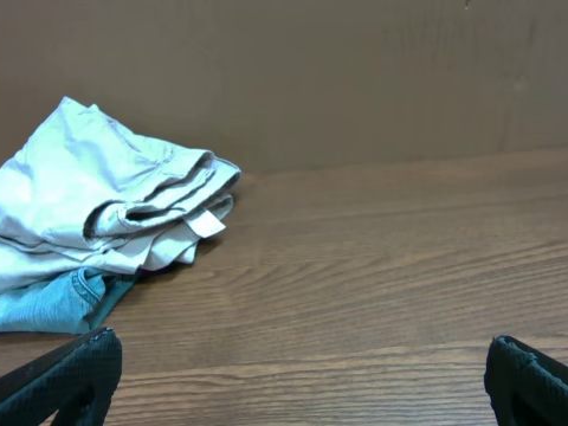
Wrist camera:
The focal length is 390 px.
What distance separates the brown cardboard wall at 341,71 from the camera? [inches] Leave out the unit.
21.2
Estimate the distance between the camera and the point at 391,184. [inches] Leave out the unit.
21.5
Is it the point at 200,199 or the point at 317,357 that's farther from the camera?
point at 200,199
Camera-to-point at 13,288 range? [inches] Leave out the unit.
14.2
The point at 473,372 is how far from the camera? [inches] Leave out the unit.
10.7
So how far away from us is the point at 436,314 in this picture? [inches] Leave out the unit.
12.7
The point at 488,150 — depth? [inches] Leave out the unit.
24.0
